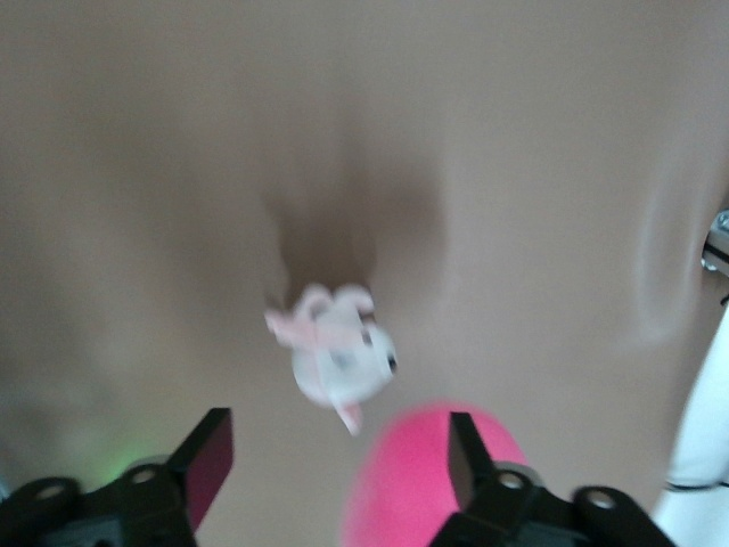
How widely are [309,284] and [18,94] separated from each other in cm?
38.1

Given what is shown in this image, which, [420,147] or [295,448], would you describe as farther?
[295,448]

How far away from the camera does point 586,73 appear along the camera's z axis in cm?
44.4

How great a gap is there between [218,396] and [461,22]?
1.897 feet

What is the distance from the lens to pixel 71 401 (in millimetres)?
679

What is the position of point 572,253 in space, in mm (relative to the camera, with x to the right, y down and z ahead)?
(246, -30, 530)

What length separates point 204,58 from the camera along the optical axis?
455mm

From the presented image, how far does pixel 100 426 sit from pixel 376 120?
0.639m

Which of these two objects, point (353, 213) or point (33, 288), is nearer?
point (353, 213)

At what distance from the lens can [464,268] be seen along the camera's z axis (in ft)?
1.793

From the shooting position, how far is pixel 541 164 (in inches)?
19.15

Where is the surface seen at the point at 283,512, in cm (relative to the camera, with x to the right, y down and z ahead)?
(-15.0, 41.2, 77.3)

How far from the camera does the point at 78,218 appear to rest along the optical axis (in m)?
0.542

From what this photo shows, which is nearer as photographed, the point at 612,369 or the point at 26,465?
the point at 612,369

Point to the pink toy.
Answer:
(415, 484)

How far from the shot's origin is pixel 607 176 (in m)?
0.488

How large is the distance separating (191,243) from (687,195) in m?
0.584

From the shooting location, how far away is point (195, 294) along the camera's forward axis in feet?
1.913
